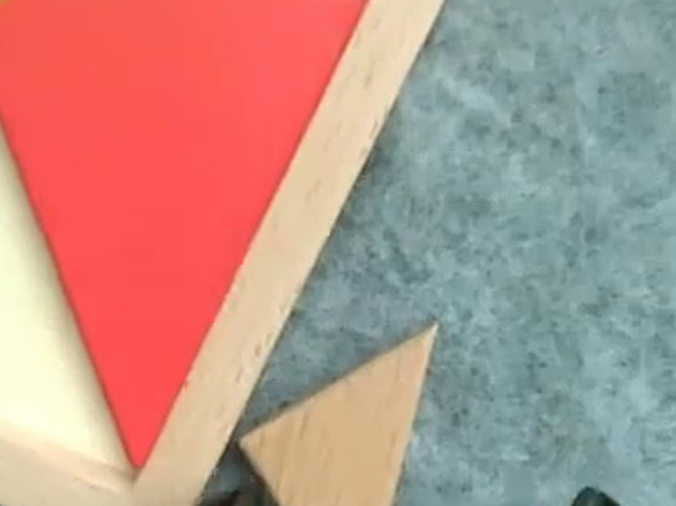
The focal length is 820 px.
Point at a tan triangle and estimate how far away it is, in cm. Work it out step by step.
Pixel: (330, 456)
Edges: (248, 435), (399, 474)
Size in the image = sqrt((399 - 248)**2 + (474 - 435)**2) = 156 px
True size ~ 2.4 cm
Distance from the camera = focal length * true size / size in the image = 820 * 2.4 / 156 = 12.6 cm
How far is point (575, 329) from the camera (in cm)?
12.7
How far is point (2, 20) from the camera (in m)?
0.11
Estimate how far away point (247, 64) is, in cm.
11.2
